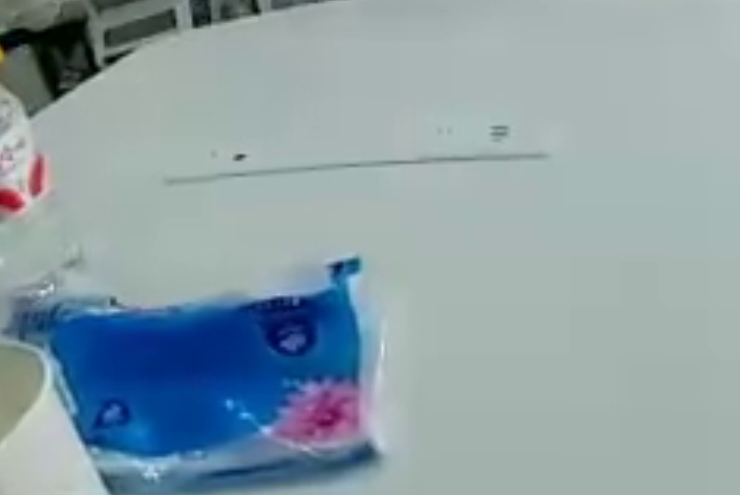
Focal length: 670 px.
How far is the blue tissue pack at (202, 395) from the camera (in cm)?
28.8
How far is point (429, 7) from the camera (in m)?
0.799
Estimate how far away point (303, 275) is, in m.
0.357
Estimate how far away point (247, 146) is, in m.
0.531
